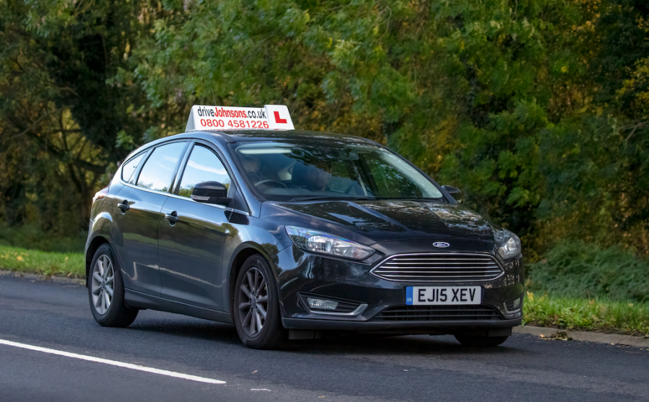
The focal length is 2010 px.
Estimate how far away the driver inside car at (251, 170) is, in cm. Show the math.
Endpoints: (241, 154), (258, 181)
Actual span ≈ 26.9 cm
Span in pixels = √((258 - 241)² + (181 - 154)²) = 32 px
Depth = focal length · actual span / span in pixels = 2010 · 26.9 / 32 = 1689.7 cm
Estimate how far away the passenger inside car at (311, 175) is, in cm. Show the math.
Endpoints: (291, 174), (331, 174)
Actual span ≈ 33.5 cm
Span in pixels = 331 - 291 = 40 px
Depth = focal length · actual span / span in pixels = 2010 · 33.5 / 40 = 1683.4 cm
